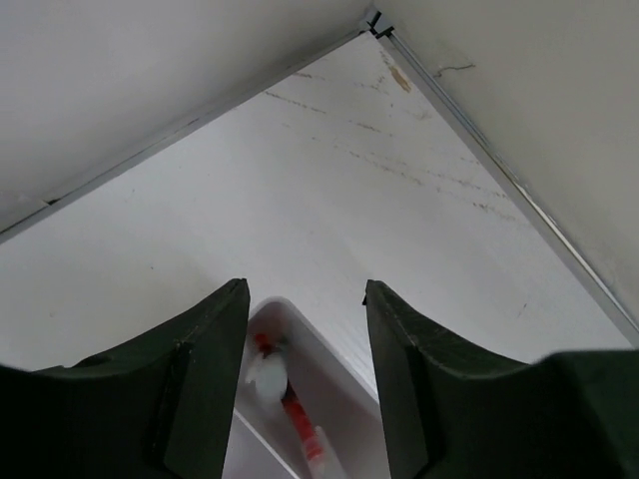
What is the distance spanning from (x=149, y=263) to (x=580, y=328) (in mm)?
374

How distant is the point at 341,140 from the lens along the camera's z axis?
34.7cm

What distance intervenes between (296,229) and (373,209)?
2.78 inches

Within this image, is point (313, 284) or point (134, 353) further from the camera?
point (313, 284)

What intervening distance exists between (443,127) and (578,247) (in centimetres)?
17.9

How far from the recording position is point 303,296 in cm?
30.7

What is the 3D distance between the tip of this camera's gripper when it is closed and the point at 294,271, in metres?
0.16

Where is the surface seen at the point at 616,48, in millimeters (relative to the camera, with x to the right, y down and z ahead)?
(200, -134, 264)

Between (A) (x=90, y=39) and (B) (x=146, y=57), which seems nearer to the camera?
(A) (x=90, y=39)

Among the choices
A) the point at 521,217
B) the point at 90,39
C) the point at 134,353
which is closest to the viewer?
the point at 134,353

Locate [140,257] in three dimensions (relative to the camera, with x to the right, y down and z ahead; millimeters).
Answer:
(-135, 10, 289)

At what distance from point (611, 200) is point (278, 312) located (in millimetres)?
315

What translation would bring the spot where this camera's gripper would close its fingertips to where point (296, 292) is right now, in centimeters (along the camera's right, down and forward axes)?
(-1.5, 2.1, 15.8)

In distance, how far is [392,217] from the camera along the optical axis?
1.113ft

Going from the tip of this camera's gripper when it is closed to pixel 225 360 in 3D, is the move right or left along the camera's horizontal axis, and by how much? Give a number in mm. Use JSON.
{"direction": "left", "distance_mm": 23}

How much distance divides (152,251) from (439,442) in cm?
27.3

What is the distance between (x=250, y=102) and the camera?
0.34 metres

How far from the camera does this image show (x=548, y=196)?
14.91 inches

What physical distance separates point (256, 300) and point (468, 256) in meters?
0.19

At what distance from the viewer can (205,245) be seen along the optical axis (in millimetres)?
301

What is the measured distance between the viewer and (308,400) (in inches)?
8.16

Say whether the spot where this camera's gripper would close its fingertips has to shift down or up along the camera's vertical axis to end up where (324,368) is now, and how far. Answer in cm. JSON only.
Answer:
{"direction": "down", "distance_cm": 4.3}

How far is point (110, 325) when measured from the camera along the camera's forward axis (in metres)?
0.28

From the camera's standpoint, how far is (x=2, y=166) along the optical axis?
0.879 ft

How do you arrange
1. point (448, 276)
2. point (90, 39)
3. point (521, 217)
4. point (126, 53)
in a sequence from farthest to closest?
point (521, 217) → point (448, 276) → point (126, 53) → point (90, 39)

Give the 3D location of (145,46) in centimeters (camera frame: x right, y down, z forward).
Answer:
(-12.2, -13.7, 26.6)

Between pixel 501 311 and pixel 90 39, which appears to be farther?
pixel 501 311
